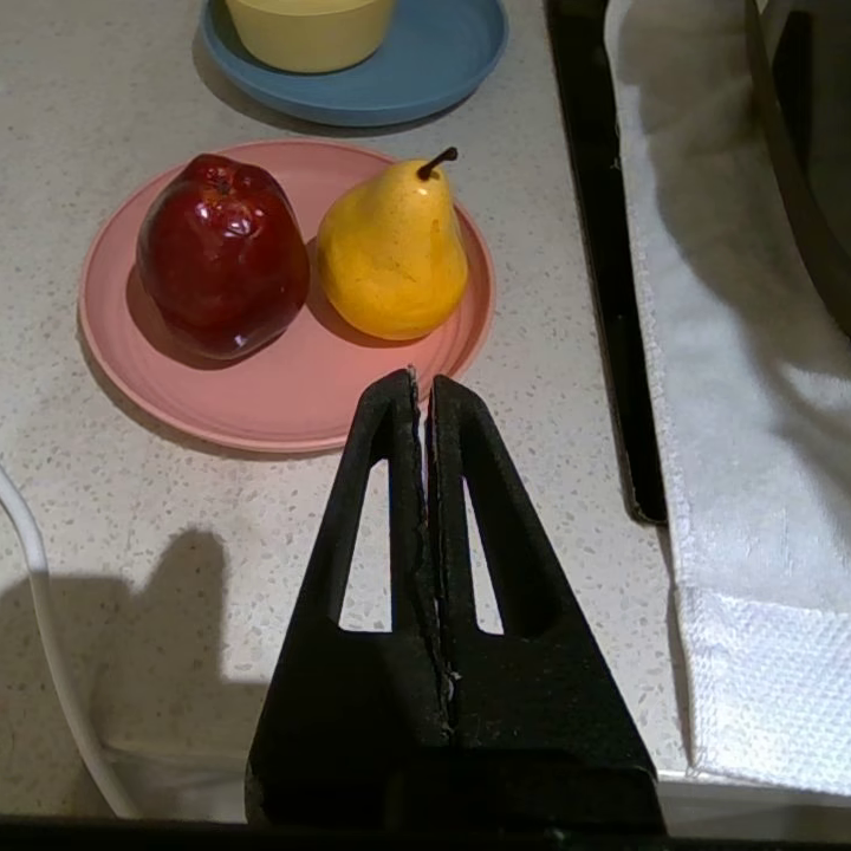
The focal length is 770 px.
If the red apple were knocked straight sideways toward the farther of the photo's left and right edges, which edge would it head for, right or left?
right
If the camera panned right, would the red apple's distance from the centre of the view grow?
yes
